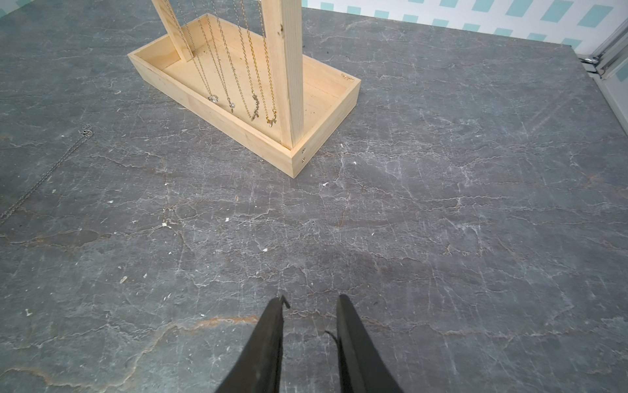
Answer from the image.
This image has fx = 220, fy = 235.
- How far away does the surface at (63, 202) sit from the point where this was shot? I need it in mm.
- 244 mm
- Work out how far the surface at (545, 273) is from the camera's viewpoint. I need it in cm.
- 21.2 cm
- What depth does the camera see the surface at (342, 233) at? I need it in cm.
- 23.0 cm
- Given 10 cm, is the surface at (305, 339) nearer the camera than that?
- No
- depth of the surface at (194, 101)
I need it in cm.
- 29.3 cm
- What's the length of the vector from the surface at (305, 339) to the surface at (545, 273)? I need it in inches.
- 9.3 in
